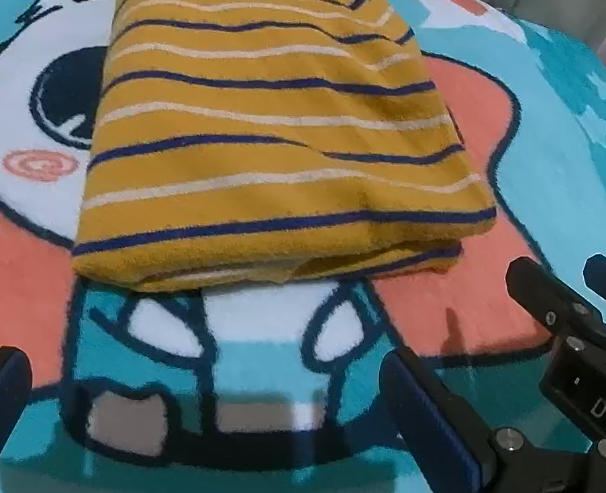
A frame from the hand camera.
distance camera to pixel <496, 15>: 38 cm.
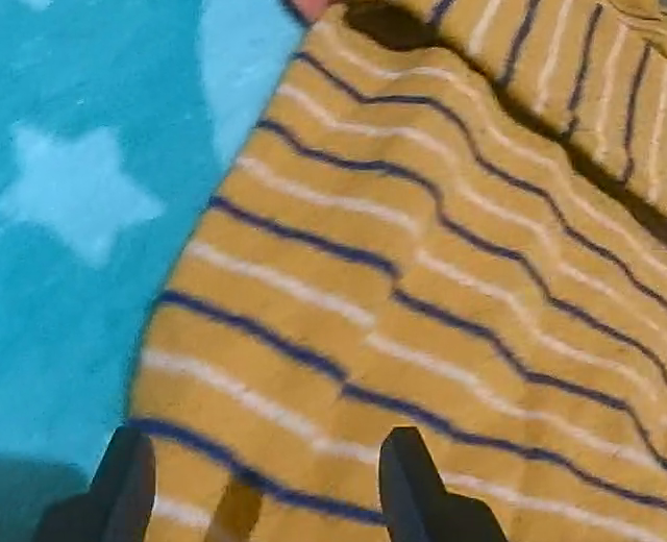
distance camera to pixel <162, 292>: 20 cm.
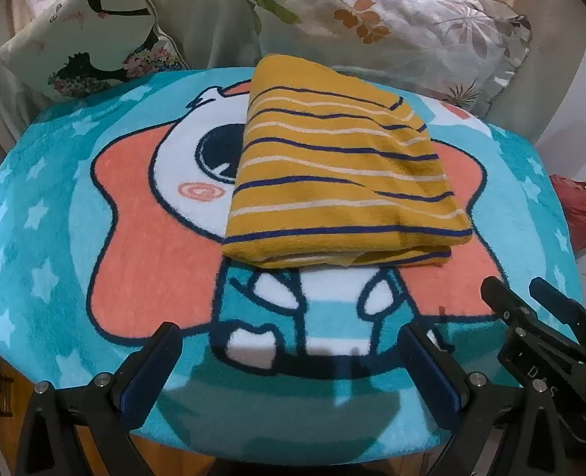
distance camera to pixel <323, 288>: 20 cm.
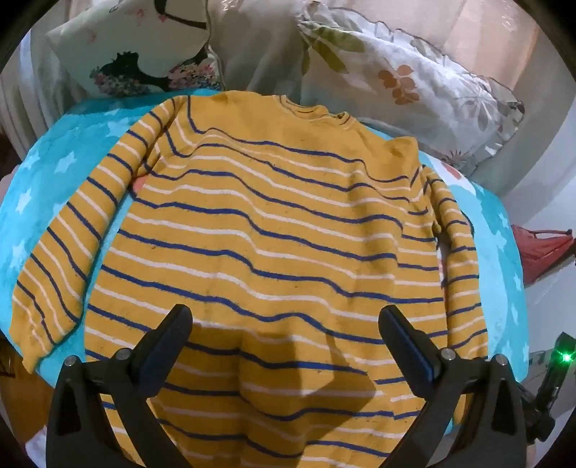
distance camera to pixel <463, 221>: 24 cm.
